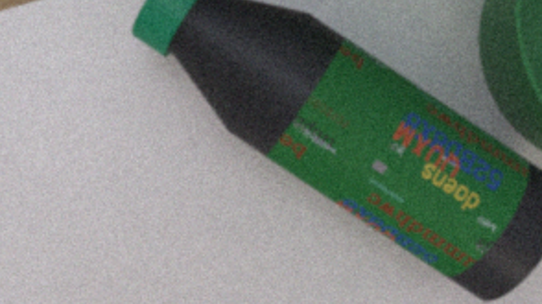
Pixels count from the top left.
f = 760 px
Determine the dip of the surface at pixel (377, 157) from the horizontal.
About 17 degrees.
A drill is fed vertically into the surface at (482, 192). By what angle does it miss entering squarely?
About 5 degrees.
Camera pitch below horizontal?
About 84 degrees.
